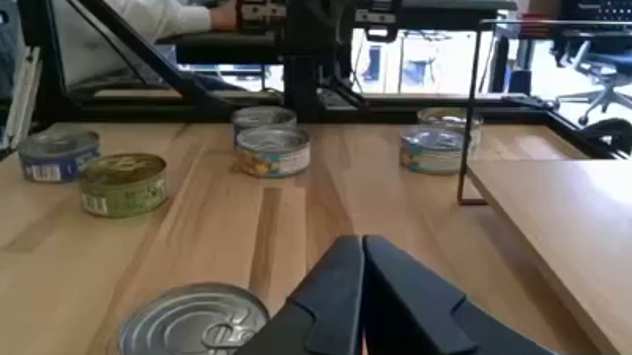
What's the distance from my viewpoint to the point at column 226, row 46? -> 40.4 in
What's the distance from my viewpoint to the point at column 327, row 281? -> 3.2 in
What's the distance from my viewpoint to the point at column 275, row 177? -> 22.5 in
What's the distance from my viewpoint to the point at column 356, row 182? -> 22.1 in
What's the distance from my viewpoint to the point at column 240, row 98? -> 30.1 in
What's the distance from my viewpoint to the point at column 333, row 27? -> 21.0 in
